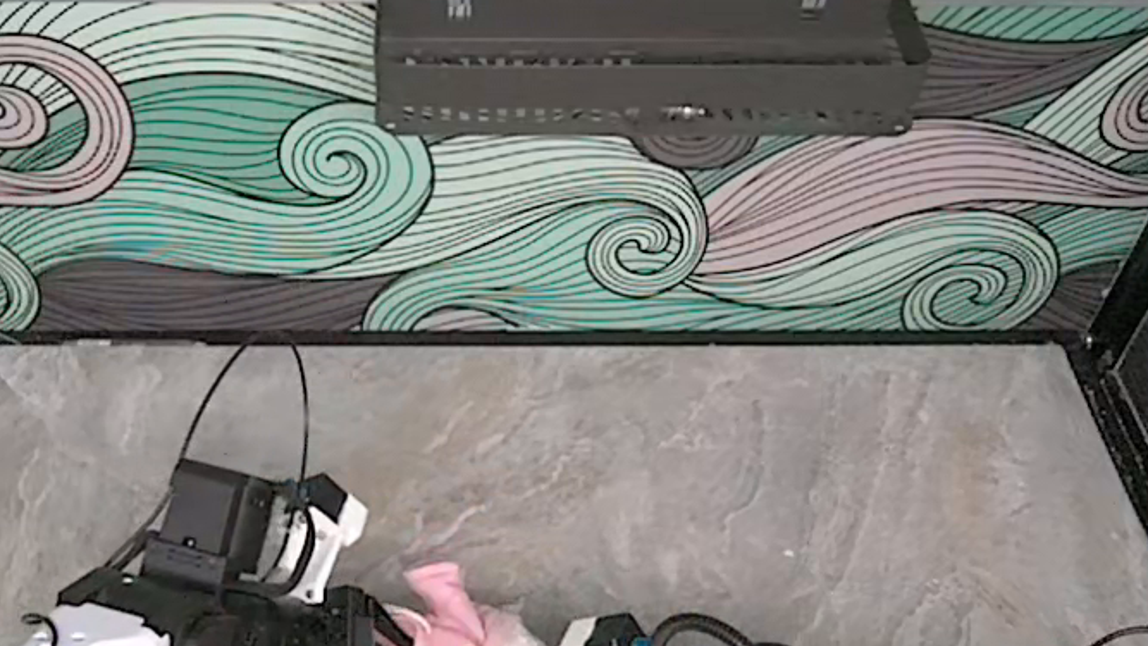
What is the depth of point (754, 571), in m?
1.063
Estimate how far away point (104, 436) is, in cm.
116.2
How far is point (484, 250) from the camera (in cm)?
120.5
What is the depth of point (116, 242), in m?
1.165
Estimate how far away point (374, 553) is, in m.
1.069
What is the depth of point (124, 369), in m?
1.218
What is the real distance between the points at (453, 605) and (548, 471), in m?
0.300
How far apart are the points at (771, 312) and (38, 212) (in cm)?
71.8
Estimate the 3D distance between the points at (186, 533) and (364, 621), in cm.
13.6
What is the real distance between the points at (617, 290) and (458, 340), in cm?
16.6
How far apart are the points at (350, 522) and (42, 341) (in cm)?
54.8
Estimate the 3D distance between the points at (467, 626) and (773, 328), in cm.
57.9
